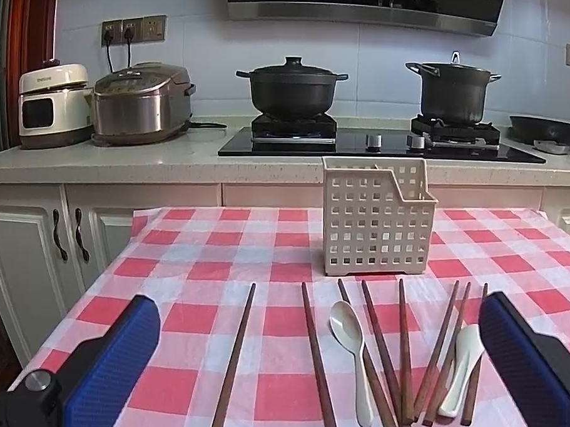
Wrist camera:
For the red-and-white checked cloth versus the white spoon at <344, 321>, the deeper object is the red-and-white checked cloth.
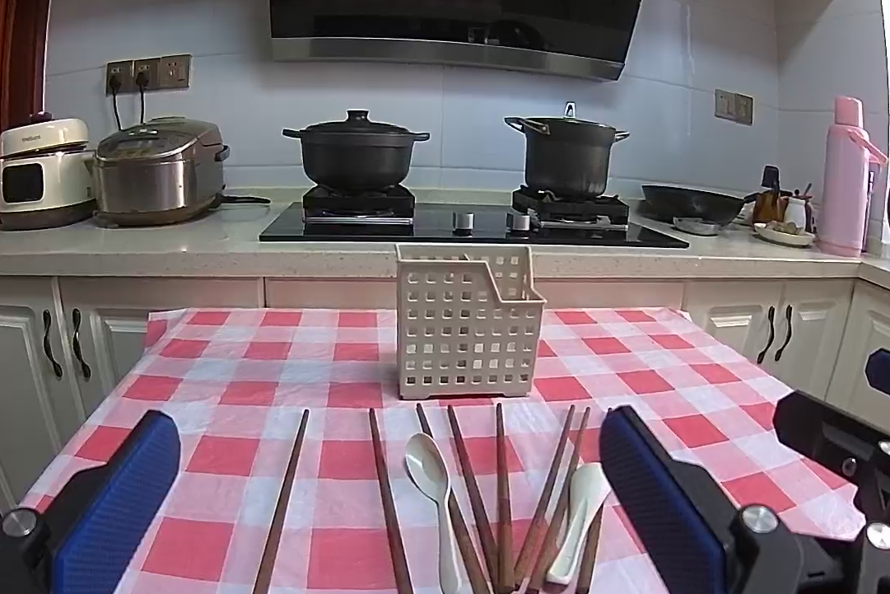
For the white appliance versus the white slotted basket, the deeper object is the white appliance.
